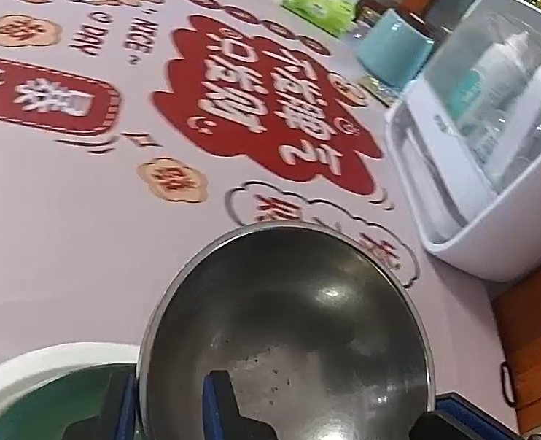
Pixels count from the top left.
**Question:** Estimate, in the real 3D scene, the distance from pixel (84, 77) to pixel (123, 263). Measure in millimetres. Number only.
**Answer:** 223

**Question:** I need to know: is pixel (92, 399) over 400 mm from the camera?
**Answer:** no

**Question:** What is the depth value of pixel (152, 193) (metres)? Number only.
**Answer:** 0.350

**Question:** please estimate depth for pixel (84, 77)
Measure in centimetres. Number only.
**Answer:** 40.7

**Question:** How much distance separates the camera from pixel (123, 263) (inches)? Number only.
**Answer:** 11.7

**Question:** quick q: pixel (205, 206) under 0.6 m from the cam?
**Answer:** yes

